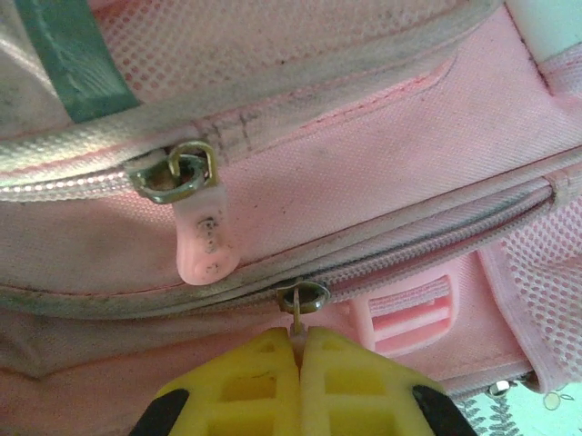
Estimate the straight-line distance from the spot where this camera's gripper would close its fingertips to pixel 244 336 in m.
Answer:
0.024

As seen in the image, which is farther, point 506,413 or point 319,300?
point 506,413

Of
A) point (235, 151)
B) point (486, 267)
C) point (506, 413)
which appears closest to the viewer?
point (235, 151)

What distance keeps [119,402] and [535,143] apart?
0.148 metres

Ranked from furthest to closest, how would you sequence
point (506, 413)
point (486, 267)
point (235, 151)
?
1. point (506, 413)
2. point (486, 267)
3. point (235, 151)

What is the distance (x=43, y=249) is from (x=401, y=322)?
110 millimetres

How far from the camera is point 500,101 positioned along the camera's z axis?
0.103 meters

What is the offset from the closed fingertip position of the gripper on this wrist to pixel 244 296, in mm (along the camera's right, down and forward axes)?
(-17, -11, 12)

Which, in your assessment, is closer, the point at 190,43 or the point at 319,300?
the point at 190,43

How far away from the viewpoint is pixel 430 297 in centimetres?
12.1

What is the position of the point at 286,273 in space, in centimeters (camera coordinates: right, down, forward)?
(-0.2, 1.6, 10.5)

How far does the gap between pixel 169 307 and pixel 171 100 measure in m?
0.059

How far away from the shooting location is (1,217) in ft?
0.285

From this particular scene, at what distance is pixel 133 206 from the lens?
94 millimetres

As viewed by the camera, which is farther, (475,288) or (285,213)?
(475,288)

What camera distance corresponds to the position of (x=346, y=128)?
0.324 ft

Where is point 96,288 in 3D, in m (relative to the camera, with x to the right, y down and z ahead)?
(-0.056, 0.020, 0.100)

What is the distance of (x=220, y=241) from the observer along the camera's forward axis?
94 millimetres

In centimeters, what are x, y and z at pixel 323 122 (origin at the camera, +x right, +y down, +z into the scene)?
(0.8, -2.6, 9.7)

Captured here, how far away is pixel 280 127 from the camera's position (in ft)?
0.291

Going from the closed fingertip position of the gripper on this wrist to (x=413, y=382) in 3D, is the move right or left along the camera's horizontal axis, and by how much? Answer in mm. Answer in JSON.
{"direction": "right", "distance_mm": 20}

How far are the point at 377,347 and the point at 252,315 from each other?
44 mm

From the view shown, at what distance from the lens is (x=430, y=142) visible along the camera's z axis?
0.102 m

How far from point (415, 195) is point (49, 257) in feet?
0.341

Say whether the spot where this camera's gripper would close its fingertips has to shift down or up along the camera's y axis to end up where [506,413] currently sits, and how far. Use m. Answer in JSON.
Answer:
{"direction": "down", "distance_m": 0.053}

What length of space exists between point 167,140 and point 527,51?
106 millimetres

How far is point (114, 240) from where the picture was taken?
0.320 ft
